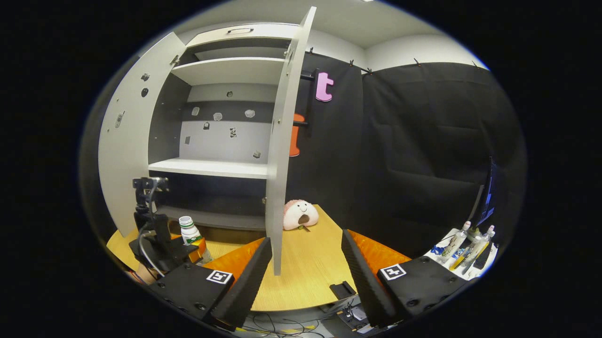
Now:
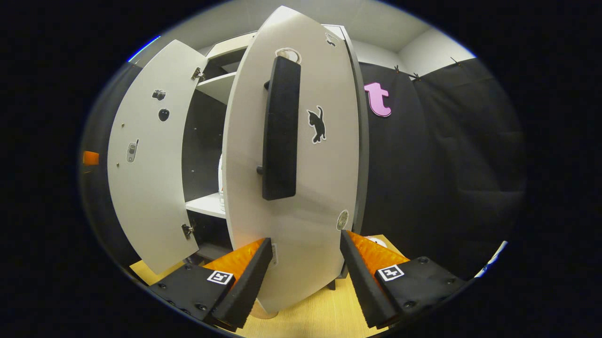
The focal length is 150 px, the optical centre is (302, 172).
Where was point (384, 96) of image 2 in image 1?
[328, 85]
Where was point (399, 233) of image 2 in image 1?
[332, 204]
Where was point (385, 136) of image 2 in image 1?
[321, 118]
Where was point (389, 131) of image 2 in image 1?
[326, 113]
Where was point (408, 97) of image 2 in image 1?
[353, 87]
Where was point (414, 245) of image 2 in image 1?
[348, 217]
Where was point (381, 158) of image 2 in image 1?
[314, 136]
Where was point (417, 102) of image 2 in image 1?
[361, 92]
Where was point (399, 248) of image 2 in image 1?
[333, 218]
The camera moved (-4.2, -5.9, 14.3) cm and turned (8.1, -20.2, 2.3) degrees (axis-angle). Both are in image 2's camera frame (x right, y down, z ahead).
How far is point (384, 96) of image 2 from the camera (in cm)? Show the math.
Same point in image 1: (328, 85)
Lens distortion: too large to triangulate
Depth by eye ≈ 75.4 cm
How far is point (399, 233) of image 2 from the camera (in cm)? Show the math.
Same point in image 1: (332, 204)
Lens distortion: too large to triangulate
Depth by eye ≈ 77.8 cm
